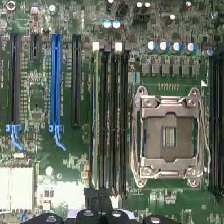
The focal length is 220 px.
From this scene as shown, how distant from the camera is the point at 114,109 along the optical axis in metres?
0.228

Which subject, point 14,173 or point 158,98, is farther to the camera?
point 158,98

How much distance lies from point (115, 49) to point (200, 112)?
0.109 metres

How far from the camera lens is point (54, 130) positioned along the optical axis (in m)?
0.211

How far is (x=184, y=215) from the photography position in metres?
0.238

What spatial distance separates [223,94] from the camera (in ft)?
0.801

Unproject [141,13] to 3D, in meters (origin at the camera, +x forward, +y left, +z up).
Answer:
(0.237, -0.030, 0.103)

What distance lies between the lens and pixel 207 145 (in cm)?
24.1

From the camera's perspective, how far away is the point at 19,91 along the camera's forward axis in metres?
0.215

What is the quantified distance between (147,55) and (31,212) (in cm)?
19.9

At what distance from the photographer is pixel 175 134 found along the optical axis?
0.774ft

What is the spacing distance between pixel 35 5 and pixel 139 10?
10.7 cm

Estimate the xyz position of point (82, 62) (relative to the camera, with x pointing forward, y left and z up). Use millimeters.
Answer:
(226, 30, 50)

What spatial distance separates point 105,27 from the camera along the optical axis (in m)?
0.223

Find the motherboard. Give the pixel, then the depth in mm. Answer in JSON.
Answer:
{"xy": [48, 162], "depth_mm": 218}

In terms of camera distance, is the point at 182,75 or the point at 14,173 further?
the point at 182,75

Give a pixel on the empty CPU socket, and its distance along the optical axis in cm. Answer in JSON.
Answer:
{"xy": [168, 139], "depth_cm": 23.5}

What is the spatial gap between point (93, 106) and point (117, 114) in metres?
0.026

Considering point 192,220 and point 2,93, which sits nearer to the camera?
point 2,93
